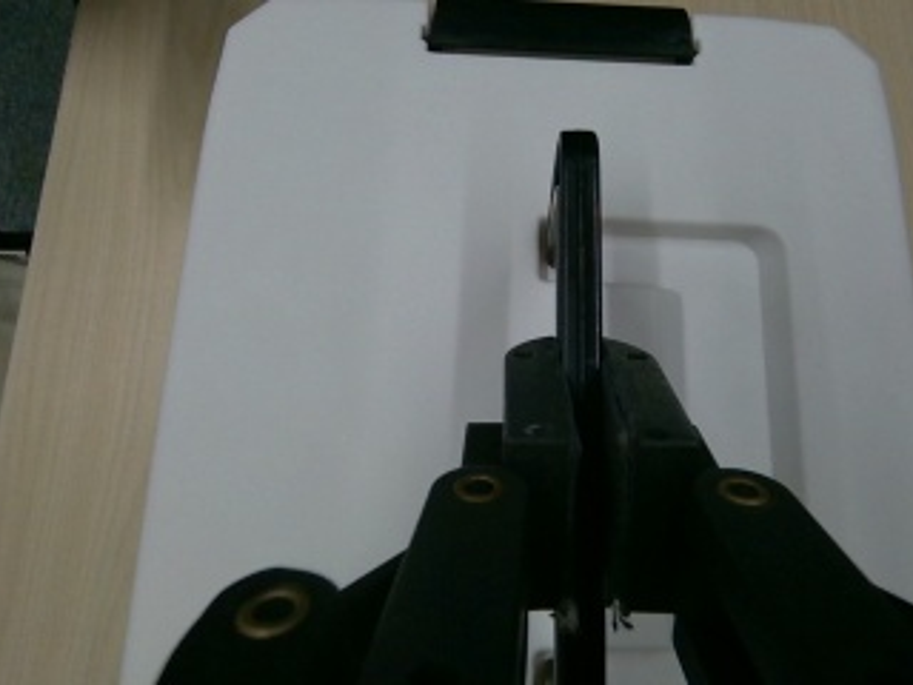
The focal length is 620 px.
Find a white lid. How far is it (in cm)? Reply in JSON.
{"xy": [323, 286], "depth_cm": 14.5}
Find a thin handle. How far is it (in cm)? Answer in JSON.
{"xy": [574, 215], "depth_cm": 10.5}
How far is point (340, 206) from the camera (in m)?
0.15
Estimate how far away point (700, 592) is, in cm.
6.9
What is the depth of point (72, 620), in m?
0.26
